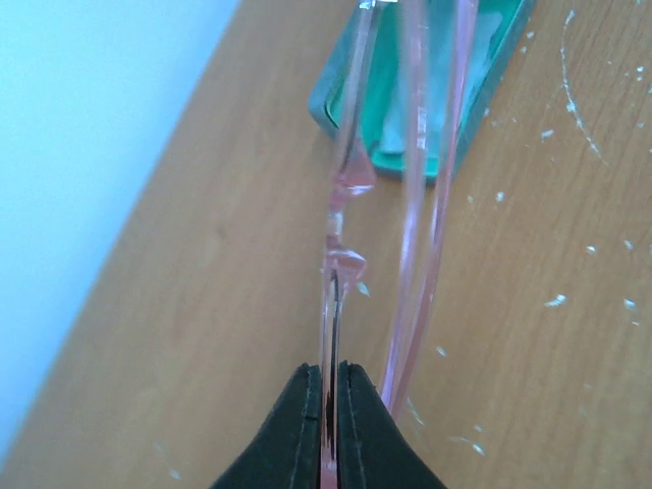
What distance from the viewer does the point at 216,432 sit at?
1.032 feet

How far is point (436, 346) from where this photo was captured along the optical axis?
9.51 inches

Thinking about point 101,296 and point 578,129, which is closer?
point 578,129

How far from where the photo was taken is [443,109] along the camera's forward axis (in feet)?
0.960

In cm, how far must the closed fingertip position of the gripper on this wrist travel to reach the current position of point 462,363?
16.0

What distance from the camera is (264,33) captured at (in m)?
0.493

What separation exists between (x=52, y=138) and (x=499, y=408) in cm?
53.2

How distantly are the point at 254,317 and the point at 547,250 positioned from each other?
0.731 feet

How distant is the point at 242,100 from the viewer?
1.525ft

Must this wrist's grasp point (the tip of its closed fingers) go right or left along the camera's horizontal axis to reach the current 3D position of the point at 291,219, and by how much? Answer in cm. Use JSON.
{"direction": "left", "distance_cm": 2.8}

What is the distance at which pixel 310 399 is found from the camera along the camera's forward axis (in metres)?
0.078

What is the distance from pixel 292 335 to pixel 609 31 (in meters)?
0.294

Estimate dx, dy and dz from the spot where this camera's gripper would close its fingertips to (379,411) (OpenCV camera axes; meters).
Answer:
(0.009, -0.006, -0.025)

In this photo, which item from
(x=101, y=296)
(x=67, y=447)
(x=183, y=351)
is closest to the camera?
(x=183, y=351)

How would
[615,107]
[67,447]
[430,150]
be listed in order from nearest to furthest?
[615,107], [430,150], [67,447]

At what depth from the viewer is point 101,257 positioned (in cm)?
54.6

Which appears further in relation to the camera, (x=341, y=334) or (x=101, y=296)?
(x=101, y=296)

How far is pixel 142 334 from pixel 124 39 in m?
0.366

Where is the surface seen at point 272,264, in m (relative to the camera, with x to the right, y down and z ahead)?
(-0.043, 0.016, 0.345)

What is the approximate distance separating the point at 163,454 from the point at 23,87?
41.4 cm

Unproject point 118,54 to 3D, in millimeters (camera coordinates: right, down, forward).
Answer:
(-256, -240, 495)

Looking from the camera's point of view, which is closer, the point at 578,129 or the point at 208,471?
the point at 578,129

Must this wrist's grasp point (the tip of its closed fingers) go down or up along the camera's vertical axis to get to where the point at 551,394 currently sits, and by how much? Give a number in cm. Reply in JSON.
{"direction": "down", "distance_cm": 4.1}

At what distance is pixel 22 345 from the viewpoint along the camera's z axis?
50.2 centimetres

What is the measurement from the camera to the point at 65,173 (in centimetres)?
48.6

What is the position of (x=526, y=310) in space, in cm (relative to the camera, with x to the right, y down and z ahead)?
(11.3, 3.6, 22.1)

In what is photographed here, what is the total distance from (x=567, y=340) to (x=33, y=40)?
0.566 meters
